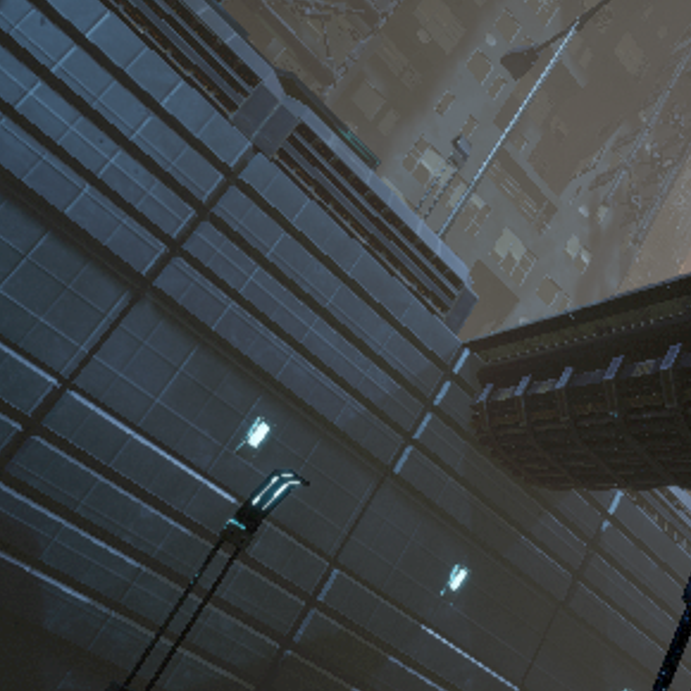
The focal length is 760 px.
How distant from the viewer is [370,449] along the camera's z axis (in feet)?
53.6

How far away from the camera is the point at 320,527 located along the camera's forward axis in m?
15.8

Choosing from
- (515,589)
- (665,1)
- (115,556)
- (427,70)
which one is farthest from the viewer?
(665,1)

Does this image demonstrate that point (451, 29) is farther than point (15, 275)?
Yes

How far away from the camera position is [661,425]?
12599 mm

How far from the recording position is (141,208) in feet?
50.1

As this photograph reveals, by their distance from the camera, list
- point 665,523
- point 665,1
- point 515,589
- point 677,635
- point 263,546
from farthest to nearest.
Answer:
point 665,1 → point 665,523 → point 515,589 → point 263,546 → point 677,635

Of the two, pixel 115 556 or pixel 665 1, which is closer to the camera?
pixel 115 556

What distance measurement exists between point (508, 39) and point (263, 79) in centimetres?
2595

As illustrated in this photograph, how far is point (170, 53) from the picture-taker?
16.5 metres

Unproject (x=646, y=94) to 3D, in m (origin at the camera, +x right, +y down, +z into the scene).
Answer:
(16.99, -13.71, 43.36)

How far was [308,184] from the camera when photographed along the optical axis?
17.5m

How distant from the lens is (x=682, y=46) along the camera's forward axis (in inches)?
1689

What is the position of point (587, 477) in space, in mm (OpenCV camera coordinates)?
(5317, 2901, 15898)

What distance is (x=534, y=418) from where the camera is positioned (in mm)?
15402

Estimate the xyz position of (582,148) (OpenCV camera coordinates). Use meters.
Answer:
(13.82, -10.98, 44.72)

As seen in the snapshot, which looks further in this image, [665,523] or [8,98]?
[665,523]

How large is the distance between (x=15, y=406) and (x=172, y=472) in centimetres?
271

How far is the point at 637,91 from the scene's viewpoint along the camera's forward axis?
4303cm

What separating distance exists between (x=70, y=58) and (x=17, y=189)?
2.50 metres

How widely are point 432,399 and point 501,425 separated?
1.74m

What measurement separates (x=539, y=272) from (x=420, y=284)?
2135cm

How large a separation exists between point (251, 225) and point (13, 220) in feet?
13.3
